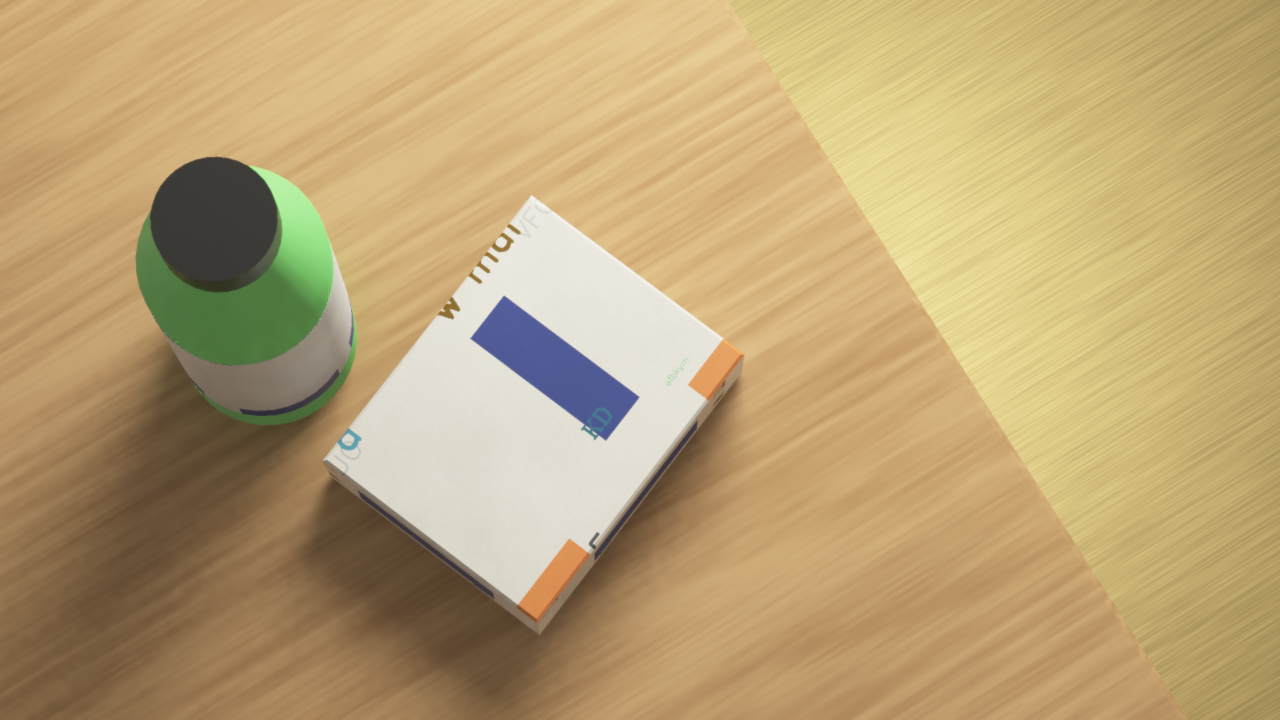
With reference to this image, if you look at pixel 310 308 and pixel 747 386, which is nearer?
pixel 310 308

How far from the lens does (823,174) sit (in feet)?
3.584

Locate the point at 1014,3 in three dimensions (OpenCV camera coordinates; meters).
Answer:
(0.180, -0.171, 1.917)

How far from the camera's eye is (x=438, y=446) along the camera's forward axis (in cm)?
105.1

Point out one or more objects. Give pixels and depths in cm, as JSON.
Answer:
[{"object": "bottle", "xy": [247, 290], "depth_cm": 95.6}]

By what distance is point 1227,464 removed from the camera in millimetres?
1876

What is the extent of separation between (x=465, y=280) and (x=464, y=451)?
0.151 feet

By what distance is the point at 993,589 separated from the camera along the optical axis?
1071 millimetres

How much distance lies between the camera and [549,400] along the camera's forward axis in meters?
1.053

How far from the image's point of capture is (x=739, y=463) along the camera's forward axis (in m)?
1.078

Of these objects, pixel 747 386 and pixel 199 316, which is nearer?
pixel 199 316

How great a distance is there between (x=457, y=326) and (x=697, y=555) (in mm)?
90

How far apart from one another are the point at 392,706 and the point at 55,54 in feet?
0.665

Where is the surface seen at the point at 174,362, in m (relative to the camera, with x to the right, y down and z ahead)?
(-0.126, 0.001, 1.082)

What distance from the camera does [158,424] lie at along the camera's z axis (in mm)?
1079

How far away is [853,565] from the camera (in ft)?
3.519

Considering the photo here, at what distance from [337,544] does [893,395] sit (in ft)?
0.509

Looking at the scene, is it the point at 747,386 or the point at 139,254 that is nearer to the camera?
the point at 139,254
